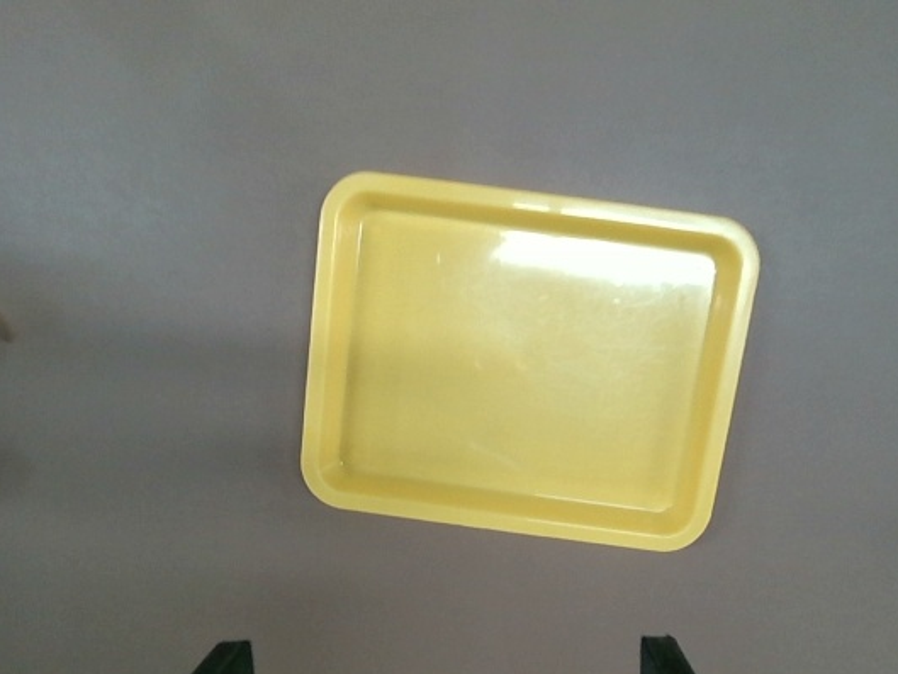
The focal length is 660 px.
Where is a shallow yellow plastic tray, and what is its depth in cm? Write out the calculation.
Location: (527, 352)
Endpoints: (312, 334), (734, 390)
Size in pixels = √((734 − 312)² + (390 − 334)²) = 426 px
Real size ≈ 32.9 cm
Depth = focal length × real size / size in pixels = 660 × 32.9 / 426 = 51.0 cm
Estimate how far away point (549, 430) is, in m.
0.542
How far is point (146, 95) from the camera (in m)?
0.508
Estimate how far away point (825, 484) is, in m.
0.539
